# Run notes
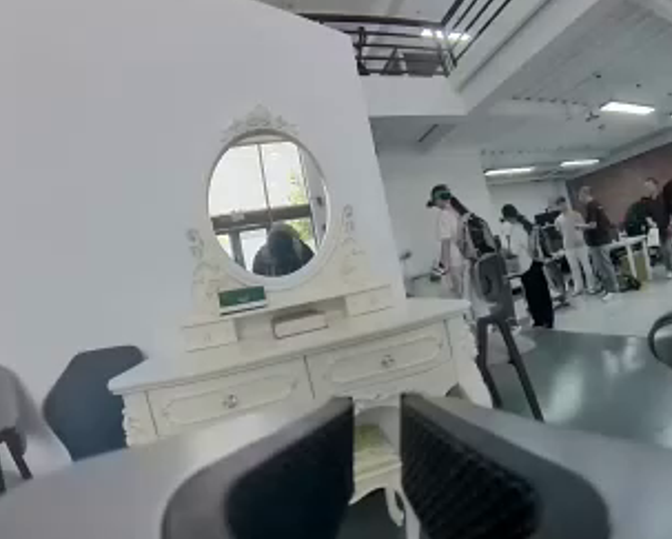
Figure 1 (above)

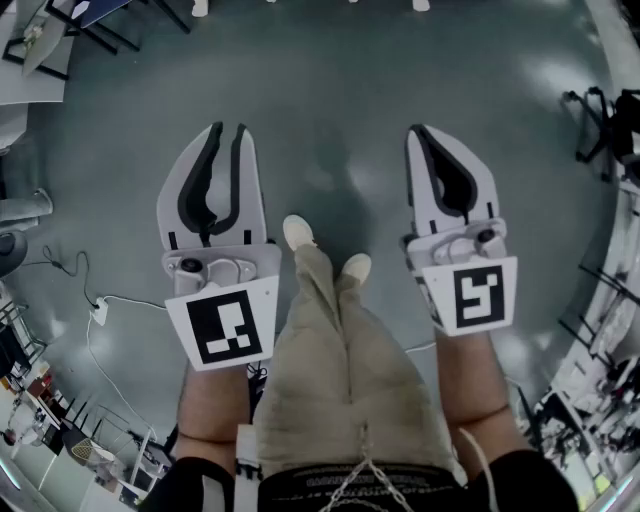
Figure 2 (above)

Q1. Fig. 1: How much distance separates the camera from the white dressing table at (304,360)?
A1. 0.806 m

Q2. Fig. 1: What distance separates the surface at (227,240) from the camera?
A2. 1.130 m

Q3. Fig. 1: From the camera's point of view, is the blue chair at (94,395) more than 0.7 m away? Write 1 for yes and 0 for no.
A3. 1

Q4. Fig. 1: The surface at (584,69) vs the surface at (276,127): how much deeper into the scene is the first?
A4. 1.206 m

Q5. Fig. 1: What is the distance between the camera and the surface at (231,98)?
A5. 1.144 m

